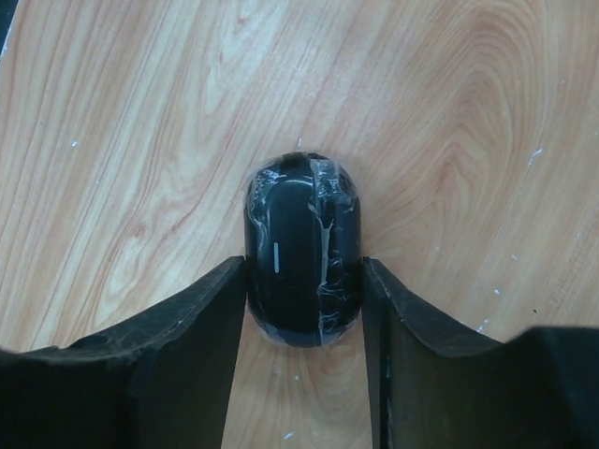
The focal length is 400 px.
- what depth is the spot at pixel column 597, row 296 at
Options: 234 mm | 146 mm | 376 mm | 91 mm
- 146 mm
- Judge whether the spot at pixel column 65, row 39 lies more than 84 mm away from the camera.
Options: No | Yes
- Yes
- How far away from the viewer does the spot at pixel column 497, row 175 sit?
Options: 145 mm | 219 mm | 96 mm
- 145 mm
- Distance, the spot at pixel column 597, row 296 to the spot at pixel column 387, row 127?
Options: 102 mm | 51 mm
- 102 mm
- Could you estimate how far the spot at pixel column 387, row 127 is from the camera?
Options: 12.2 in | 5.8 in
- 5.8 in
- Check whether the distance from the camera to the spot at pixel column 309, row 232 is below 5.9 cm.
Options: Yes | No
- No
